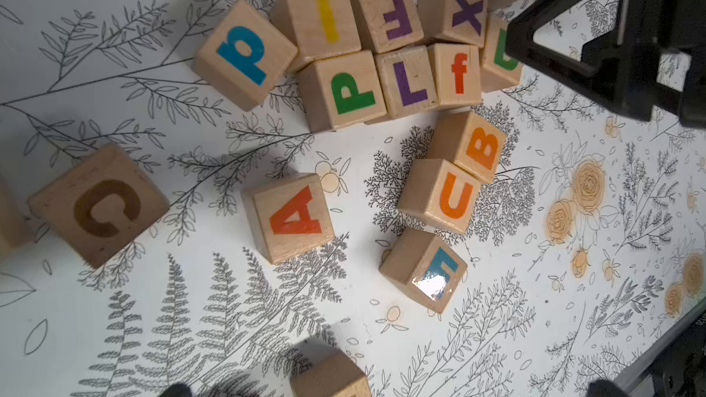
The pale block at pixel (440, 190) measures 1.5 inches across.
Looking through the camera, the pale block at pixel (440, 190) is about 8.1 inches away.
